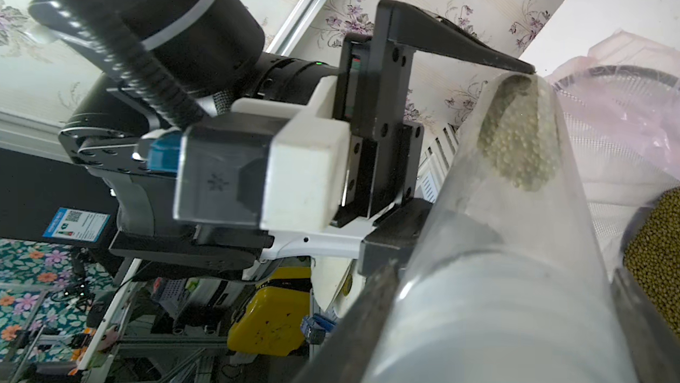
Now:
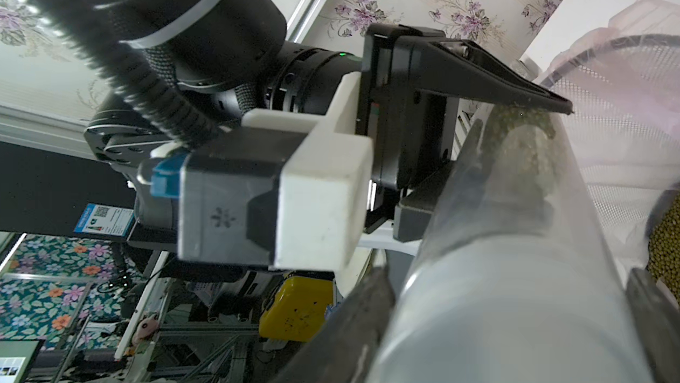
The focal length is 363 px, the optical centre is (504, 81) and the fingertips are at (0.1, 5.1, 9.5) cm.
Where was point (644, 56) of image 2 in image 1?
[619, 84]
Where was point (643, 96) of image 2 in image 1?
[618, 120]
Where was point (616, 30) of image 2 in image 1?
[594, 59]
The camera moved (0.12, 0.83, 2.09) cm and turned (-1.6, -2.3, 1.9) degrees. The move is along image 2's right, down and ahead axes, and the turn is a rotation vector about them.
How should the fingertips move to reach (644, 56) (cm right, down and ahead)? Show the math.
Same point in image 1: (619, 84)
Lens distortion: small, but non-square pixels can throw off triangulation
Estimated depth ≈ 25.8 cm
Right of the camera = (x − centre x) × depth / focal length = (644 − 504) × 25.8 / 363 = 10.0 cm
Down from the camera = (y − centre y) × depth / focal length = (56 − 81) × 25.8 / 363 = -1.8 cm
Offset = (right, down, depth) − fingertips = (10.0, -1.8, 25.8) − (0.1, 5.1, 9.5) = (9.9, -6.9, 16.3) cm
If I closed now, would that point be between the fingertips? no
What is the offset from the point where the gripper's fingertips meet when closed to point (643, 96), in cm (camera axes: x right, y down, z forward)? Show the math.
Same point in image 1: (618, 120)
Lens distortion: small, but non-square pixels can throw off triangulation
Estimated depth ≈ 28.8 cm
Right of the camera = (x − centre x) × depth / focal length = (643 − 504) × 28.8 / 363 = 11.0 cm
Down from the camera = (y − centre y) × depth / focal length = (96 − 81) × 28.8 / 363 = 1.2 cm
Offset = (right, down, depth) − fingertips = (11.0, 1.2, 28.8) − (0.1, 5.1, 9.5) = (10.9, -3.9, 19.3) cm
If I closed now, would that point be between the fingertips? no
